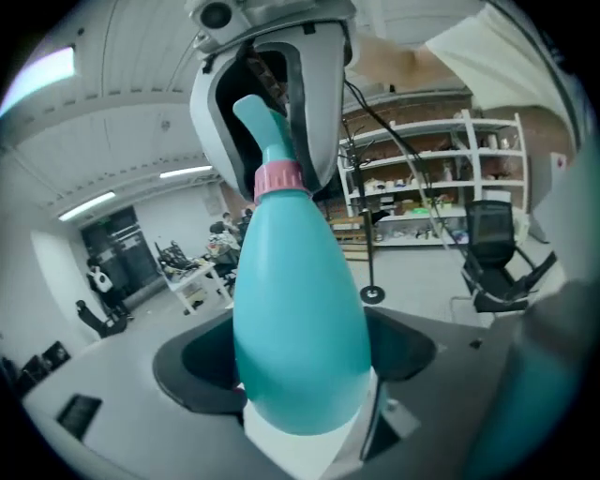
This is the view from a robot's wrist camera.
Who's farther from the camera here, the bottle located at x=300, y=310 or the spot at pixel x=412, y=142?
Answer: The spot at pixel x=412, y=142.
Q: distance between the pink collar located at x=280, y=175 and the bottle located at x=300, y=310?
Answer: ~73 millimetres.
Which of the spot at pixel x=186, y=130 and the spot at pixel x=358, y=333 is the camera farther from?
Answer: The spot at pixel x=186, y=130.
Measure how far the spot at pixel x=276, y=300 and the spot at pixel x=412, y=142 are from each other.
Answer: ~3181 millimetres.
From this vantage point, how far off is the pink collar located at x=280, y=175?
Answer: ~79 millimetres.
